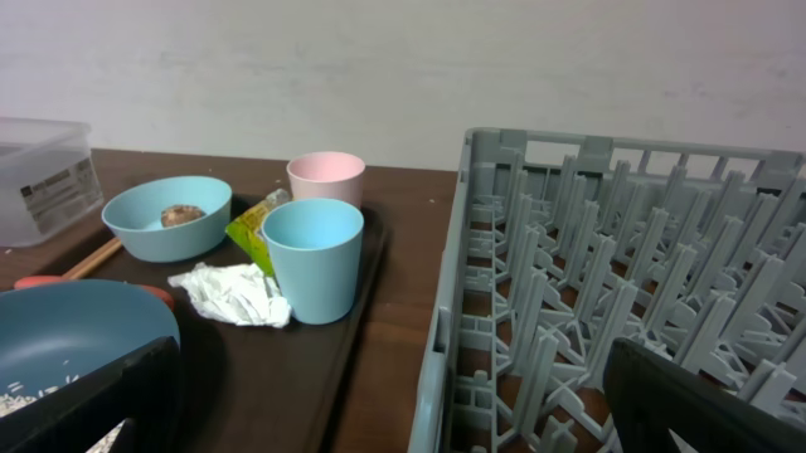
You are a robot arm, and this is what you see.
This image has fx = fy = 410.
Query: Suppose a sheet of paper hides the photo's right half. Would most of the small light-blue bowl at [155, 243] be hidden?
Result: no
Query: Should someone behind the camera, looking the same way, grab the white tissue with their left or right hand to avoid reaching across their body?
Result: left
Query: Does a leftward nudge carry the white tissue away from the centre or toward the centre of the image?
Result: away from the centre
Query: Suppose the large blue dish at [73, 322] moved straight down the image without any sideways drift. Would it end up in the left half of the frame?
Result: yes
